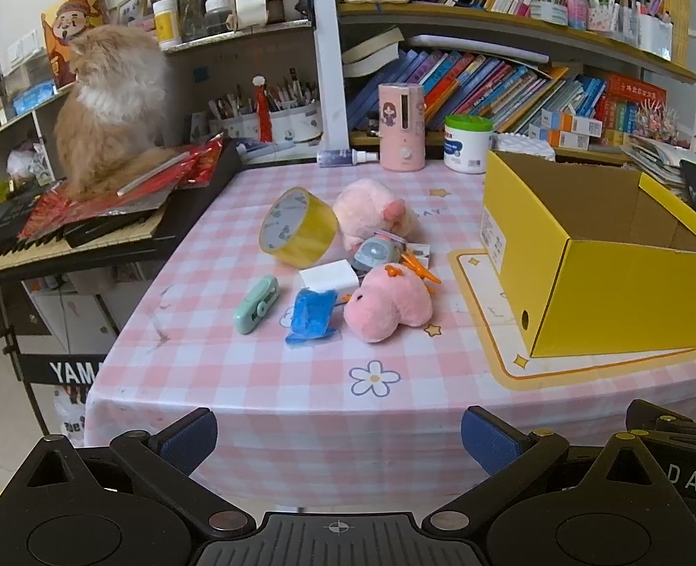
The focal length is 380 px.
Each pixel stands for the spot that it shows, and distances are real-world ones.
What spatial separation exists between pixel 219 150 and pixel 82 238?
0.31 m

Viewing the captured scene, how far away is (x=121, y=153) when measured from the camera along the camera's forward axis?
0.59 m

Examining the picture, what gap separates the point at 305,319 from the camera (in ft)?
1.08

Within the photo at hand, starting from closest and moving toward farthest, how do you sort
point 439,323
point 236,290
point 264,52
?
point 439,323 < point 236,290 < point 264,52

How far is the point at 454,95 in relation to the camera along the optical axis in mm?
746

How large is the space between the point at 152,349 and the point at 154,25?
0.77 m

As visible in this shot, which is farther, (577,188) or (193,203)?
(193,203)

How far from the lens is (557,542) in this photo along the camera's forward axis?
0.148 ft

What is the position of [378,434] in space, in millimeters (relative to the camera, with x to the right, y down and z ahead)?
(25, 119, 282)

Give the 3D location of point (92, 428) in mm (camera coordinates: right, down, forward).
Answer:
(-265, 144, 305)

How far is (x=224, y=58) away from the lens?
0.88 meters

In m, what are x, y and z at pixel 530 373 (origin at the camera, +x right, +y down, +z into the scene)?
(0.155, 0.074, 0.288)

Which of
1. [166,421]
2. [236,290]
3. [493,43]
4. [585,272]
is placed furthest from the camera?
[493,43]

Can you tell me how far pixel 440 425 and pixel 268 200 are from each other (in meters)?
0.47

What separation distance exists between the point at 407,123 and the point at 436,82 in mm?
205

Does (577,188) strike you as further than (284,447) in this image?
Yes

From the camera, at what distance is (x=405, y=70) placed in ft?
2.38

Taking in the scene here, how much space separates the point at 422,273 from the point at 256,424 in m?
0.20

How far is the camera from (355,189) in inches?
15.86

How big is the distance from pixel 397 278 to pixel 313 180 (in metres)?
0.41

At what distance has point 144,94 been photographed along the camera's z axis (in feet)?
1.91

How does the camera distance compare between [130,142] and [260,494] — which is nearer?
[260,494]

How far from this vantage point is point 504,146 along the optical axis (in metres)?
0.67
